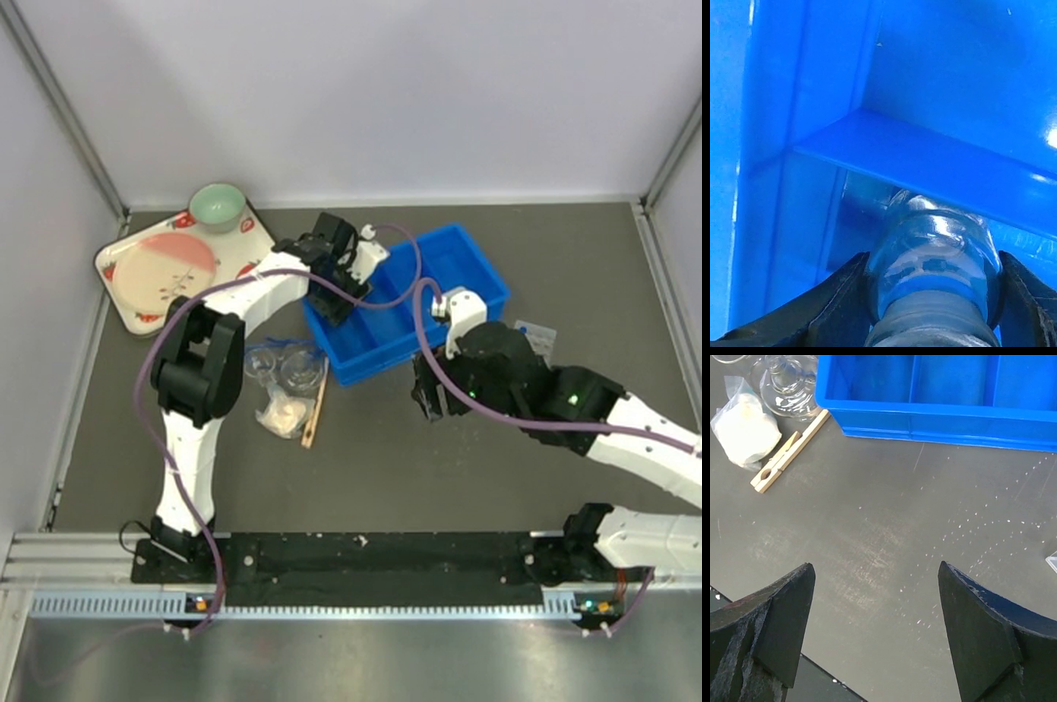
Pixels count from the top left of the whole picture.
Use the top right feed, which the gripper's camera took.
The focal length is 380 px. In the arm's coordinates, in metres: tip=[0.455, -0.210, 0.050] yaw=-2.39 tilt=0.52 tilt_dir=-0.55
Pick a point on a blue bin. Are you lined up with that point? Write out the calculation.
Blue bin: at (1025, 96)
Where the gripper would land: (944, 236)
Error right in the image ≈ 0.031 m
Error up in the image ≈ 0.061 m
Image right, in the arm's axes = (cos(yaw), sin(yaw)) = (cos(-2.39), sin(-2.39)) = (-0.731, -0.683)
Image up, in the arm's axes = (-sin(yaw), cos(yaw)) = (0.683, -0.731)
Move = error right × image right + error up × image up = 0.031 × (-0.731, -0.683) + 0.061 × (0.683, -0.731) = (0.019, -0.066) m
Goal = tip + move = (0.455, -0.210) + (0.019, -0.066) = (0.474, -0.276) m
Distance to move = √(0.019² + (-0.066)²) = 0.069 m
Lined up (within 0.02 m)? 0.069 ≥ 0.02, so no
